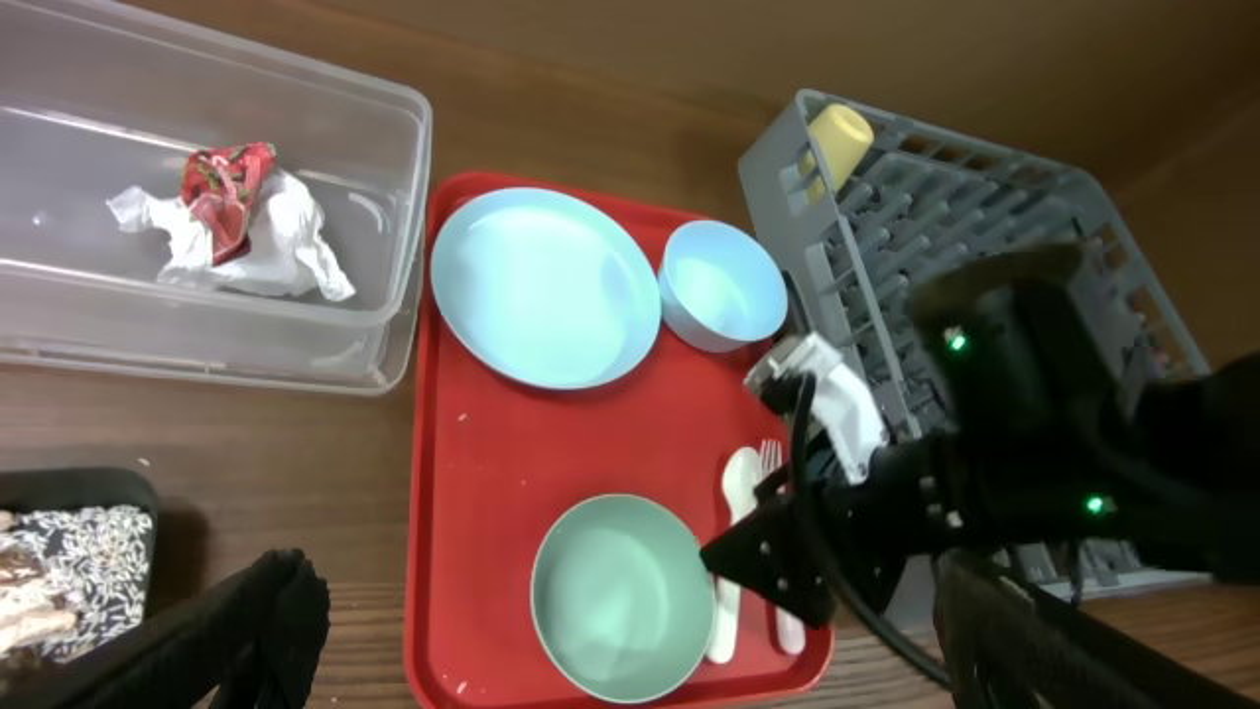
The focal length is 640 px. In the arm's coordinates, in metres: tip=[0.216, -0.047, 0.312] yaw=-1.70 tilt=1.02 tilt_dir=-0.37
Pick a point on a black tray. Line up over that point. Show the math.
Black tray: at (81, 562)
Going straight down, the gripper lands at: (415, 679)
Offset right in the picture ≈ -0.173 m
Offset up in the picture ≈ 0.047 m
Picture right, in the arm's axes = (cos(yaw), sin(yaw)) = (cos(-1.70), sin(-1.70)) = (-0.129, -0.992)
Picture up, in the arm's axes = (-sin(yaw), cos(yaw)) = (0.992, -0.129)
Move = offset right * picture right + offset up * picture up = -0.173 * (-0.129, -0.992) + 0.047 * (0.992, -0.129) = (0.069, 0.166) m
New position = tip + move = (0.216, -0.047) + (0.069, 0.166) = (0.285, 0.119) m
Distance to move = sqrt(0.069^2 + 0.166^2) = 0.180 m
Lined up to begin with (within 0.02 m)? 0.180 >= 0.02, so no
